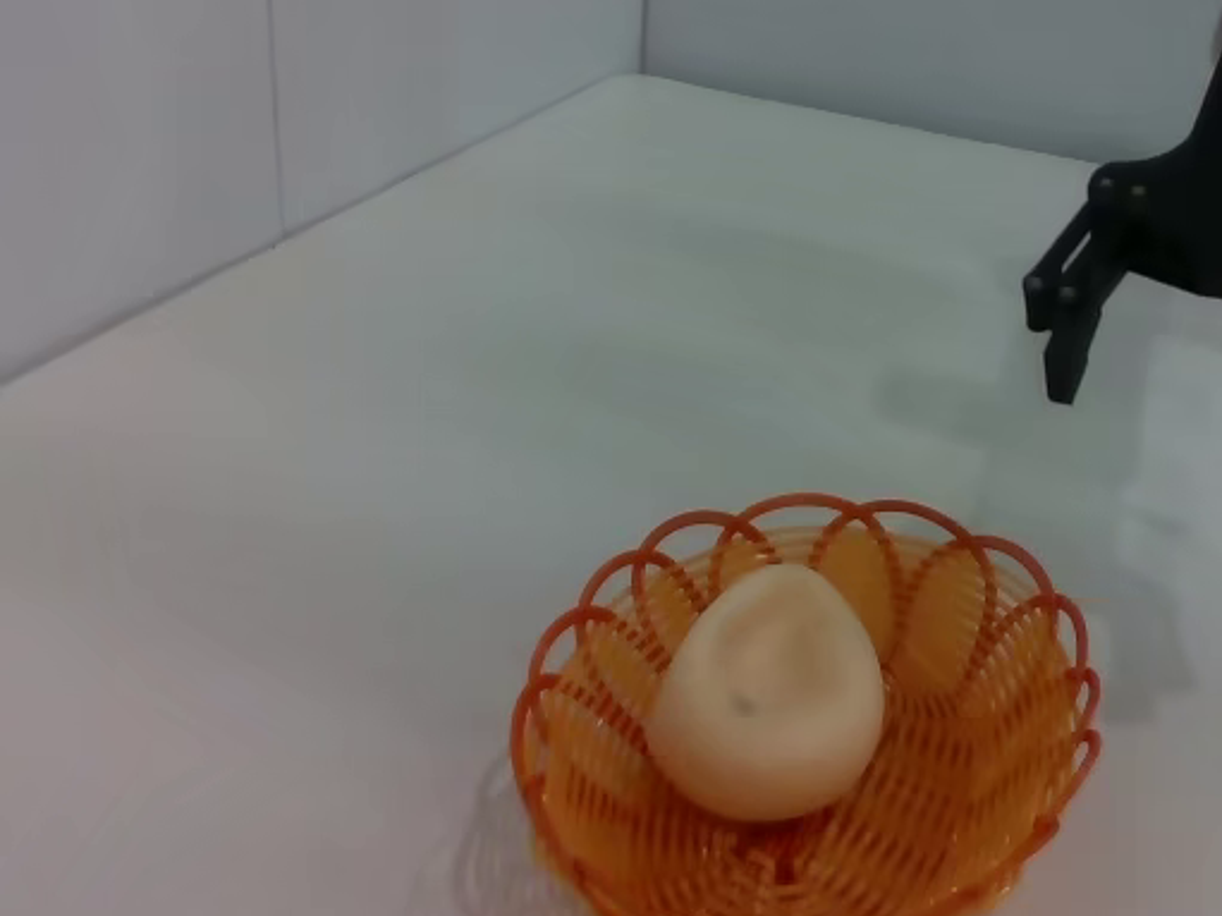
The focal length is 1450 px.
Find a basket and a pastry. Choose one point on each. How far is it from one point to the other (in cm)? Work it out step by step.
Basket: at (943, 852), depth ≈ 33.8 cm
Pastry: at (766, 692), depth ≈ 34.3 cm
Difference across the image ≈ 5.4 cm
Depth difference = 34.3 − 33.8 = 0.5 cm
Straight-line distance = √(difference across the image² + depth difference²) = √(5.4² + 0.5²) = 5.4 cm
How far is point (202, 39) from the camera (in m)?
0.54
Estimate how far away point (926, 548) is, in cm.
40.2
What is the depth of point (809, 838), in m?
0.34
